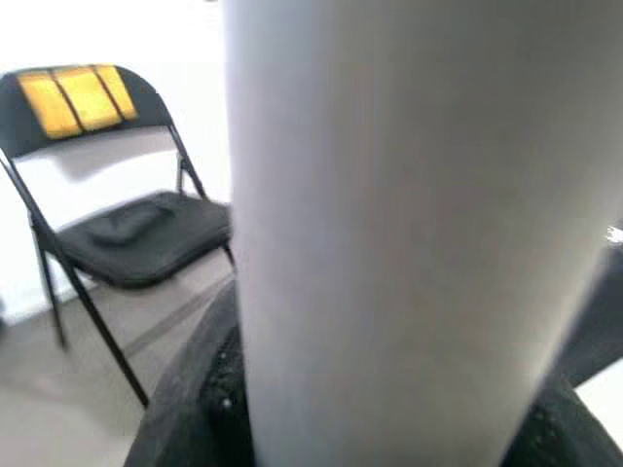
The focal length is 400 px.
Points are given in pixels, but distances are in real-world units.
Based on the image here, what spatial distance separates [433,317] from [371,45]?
3.8 centimetres

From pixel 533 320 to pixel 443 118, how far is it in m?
0.035

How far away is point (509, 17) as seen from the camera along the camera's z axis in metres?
0.045

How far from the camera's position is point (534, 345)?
0.063m

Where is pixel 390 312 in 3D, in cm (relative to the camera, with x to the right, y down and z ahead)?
(1.2, 1.2, 5.8)

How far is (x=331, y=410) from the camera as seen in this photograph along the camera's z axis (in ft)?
0.222

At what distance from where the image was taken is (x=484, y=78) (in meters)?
0.047

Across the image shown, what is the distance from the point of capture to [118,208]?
0.898 m

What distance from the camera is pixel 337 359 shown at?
2.49 inches

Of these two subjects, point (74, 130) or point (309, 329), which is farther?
point (74, 130)

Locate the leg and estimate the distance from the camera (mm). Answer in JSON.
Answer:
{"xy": [410, 225], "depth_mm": 52}

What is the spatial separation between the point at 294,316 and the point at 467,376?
0.029 metres

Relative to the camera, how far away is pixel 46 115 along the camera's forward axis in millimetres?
829

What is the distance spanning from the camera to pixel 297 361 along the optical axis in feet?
0.214

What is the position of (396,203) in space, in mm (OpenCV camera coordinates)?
(11, -4, 51)

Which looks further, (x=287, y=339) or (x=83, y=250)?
(x=83, y=250)

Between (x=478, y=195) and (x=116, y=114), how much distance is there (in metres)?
1.034
